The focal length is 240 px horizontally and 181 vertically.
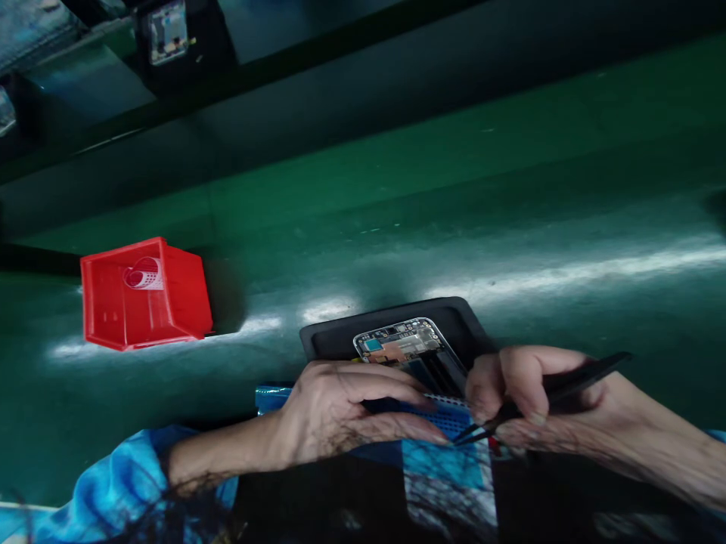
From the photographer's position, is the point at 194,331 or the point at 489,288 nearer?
the point at 194,331

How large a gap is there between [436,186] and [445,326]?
0.189m

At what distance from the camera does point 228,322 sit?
9.98 inches

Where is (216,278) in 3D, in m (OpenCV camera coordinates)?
(-0.180, 0.011, 0.263)

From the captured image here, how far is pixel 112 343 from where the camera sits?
0.196m

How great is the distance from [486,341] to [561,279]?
103mm

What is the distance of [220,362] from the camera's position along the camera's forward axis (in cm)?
24.0

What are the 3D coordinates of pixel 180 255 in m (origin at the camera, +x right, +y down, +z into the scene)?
(-0.196, -0.025, 0.220)

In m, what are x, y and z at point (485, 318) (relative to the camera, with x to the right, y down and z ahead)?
(0.109, 0.058, 0.253)

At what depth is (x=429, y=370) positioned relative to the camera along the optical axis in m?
0.230

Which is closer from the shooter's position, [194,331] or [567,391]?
[567,391]

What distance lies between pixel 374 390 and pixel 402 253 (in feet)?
0.550

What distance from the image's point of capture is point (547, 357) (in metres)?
0.164

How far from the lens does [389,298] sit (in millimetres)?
257

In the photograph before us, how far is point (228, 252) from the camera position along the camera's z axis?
0.885ft

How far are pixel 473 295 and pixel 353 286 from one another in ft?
0.367

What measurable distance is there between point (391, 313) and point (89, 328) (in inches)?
11.91

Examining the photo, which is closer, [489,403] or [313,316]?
[489,403]

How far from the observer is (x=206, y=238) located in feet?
0.917

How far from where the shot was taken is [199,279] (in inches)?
9.76

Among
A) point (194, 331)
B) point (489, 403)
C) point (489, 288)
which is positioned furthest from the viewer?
point (489, 288)

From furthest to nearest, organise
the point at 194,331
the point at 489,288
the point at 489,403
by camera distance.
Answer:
the point at 489,288
the point at 194,331
the point at 489,403

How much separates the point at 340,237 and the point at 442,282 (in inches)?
4.74
